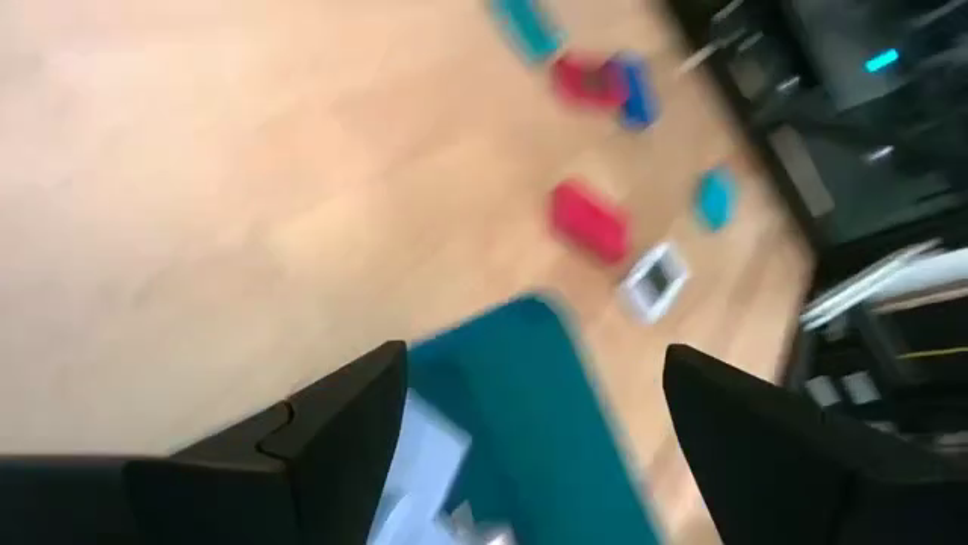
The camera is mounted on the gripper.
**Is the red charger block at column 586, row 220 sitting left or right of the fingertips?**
right

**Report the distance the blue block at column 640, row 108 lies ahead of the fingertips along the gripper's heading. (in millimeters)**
approximately 358 millimeters

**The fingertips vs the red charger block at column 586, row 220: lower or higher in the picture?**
lower

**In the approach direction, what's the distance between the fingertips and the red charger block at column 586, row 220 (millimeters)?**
approximately 226 millimeters

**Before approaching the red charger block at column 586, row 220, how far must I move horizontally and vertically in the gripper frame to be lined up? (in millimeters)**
54 millimeters right; 20 millimeters down

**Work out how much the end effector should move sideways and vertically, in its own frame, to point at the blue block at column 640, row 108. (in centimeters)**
12.2 centimeters right; 4.9 centimeters up

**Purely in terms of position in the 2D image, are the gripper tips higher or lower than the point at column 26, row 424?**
higher

